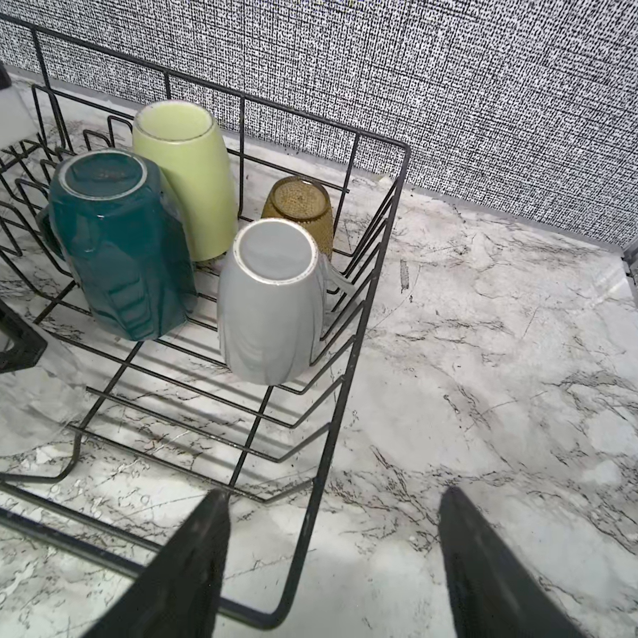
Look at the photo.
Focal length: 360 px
If the photo is revealed on screen with an upward wipe, which of the grey-white mug at (278, 273) or the pale green mug at (178, 138) shows up first? the grey-white mug
If the arm picks up the grey-white mug at (278, 273) and sets it down on the pale green mug at (178, 138), is its sideways motion in the image leftward? yes
Which side of the grey-white mug at (278, 273) is the midpoint between the pale green mug at (178, 138) and the grey-white mug at (278, 273), left or right? left
